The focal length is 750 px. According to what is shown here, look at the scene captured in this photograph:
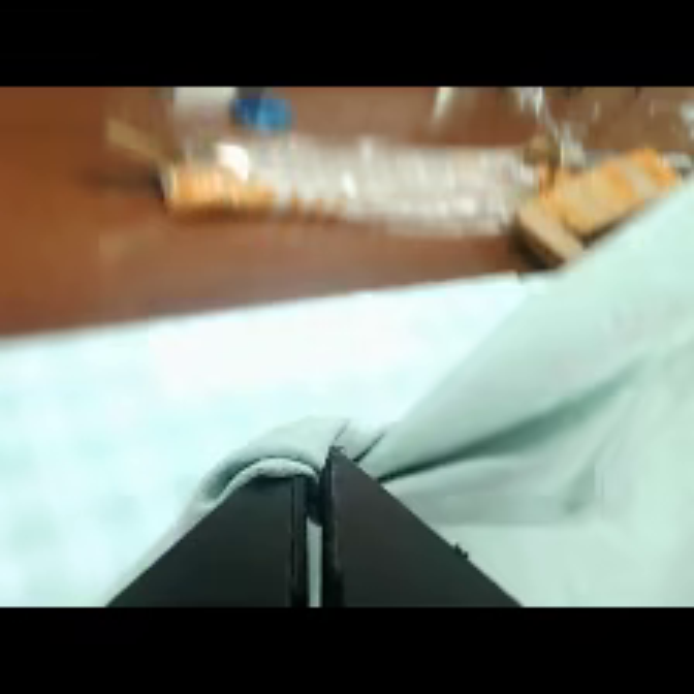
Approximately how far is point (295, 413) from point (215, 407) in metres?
0.091

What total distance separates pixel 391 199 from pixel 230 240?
292mm

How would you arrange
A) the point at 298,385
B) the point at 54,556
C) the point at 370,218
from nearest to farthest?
the point at 54,556
the point at 298,385
the point at 370,218

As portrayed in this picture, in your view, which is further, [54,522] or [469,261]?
[469,261]

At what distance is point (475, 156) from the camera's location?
51.56 inches

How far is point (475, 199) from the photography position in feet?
4.021

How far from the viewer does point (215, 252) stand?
97.3 centimetres

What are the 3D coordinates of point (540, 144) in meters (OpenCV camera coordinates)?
(0.413, -0.409, 1.414)

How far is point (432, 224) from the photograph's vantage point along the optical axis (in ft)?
3.763

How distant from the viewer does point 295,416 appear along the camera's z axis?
0.827 meters

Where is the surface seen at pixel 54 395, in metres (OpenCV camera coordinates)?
(-0.271, 0.036, 0.748)

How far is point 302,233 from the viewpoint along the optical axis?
1.045m

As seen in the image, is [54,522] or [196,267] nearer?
[54,522]

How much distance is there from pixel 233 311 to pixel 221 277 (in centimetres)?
5.8

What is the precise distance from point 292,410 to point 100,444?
21.2 centimetres

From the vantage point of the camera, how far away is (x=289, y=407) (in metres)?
0.833

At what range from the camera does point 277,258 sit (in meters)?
0.998

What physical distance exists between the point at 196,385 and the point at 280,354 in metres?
0.116

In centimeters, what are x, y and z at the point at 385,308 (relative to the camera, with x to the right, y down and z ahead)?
(8.2, -6.7, 98.7)

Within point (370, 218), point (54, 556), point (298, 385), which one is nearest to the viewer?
point (54, 556)

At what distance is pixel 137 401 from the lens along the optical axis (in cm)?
77.5

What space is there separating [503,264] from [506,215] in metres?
0.129

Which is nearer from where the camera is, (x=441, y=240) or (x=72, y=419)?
(x=72, y=419)
